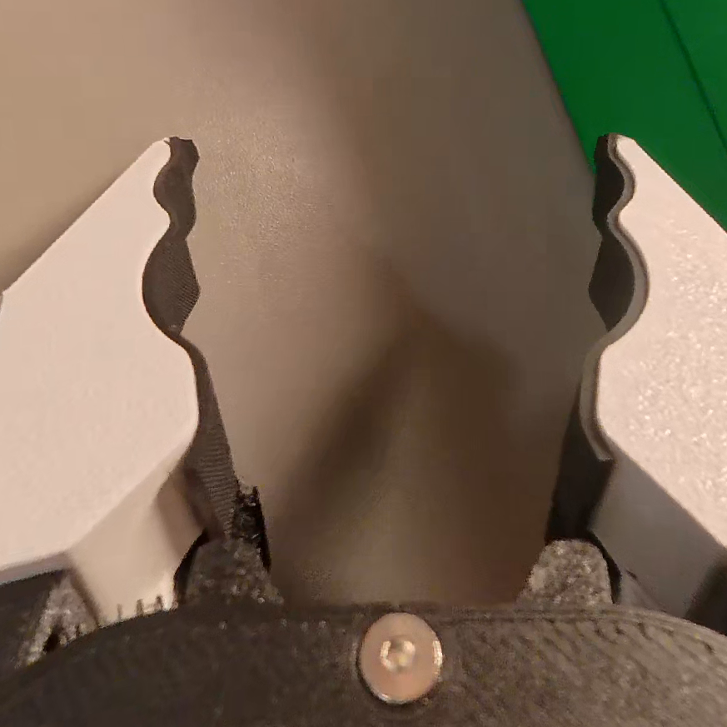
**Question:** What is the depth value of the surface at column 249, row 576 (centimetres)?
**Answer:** Depth: 6.5 centimetres.

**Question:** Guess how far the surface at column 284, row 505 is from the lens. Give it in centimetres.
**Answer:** 15.3 centimetres or so.

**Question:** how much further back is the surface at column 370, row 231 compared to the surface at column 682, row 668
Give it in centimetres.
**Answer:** 11.6 centimetres, approximately.

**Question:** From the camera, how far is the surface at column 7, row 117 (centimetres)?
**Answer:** Close to 13.4 centimetres.

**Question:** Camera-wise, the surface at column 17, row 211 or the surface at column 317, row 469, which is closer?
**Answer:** The surface at column 17, row 211 is closer.

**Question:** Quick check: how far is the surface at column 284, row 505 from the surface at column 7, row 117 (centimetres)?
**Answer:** My estimate is 9.9 centimetres.

